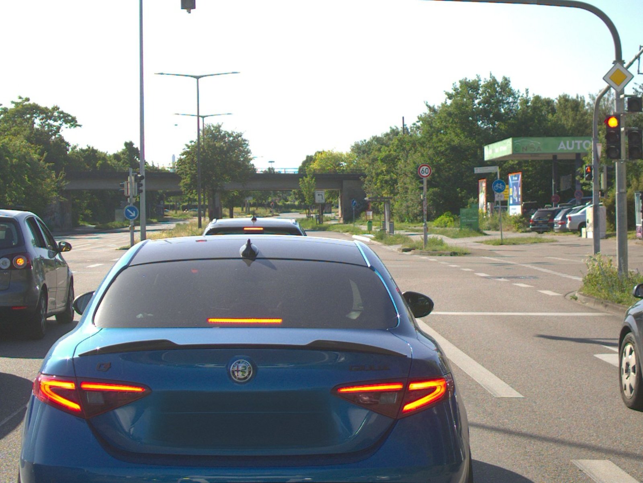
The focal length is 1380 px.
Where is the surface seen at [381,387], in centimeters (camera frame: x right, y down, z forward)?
(22, 53, 506)

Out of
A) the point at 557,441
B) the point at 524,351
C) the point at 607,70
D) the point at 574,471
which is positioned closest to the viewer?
the point at 574,471

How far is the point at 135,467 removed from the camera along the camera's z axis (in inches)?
195

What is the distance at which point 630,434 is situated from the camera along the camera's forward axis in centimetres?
995

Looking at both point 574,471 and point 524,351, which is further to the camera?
point 524,351

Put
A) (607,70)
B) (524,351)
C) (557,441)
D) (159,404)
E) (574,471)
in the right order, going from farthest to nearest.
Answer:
(607,70), (524,351), (557,441), (574,471), (159,404)

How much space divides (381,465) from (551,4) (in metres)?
21.1

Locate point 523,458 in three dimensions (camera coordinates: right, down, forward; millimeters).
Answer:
(1291, 1374, 8803)

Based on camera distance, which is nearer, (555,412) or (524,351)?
(555,412)

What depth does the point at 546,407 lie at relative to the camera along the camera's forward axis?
37.0 feet

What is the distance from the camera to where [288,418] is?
5.06m

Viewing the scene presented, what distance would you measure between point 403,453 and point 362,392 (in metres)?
0.27

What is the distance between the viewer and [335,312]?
551 cm

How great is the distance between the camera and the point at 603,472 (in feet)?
27.5

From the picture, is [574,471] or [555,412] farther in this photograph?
[555,412]

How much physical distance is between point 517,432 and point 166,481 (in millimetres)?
5389

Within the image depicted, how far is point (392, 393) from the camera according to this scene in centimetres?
509

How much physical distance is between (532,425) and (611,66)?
16.1m

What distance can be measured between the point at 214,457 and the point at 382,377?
680 millimetres

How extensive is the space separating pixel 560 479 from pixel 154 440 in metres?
3.82

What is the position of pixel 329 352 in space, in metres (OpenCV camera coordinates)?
(0.03, 0.42, 5.22)

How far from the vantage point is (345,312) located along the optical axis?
5.58 meters

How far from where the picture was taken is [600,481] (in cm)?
804
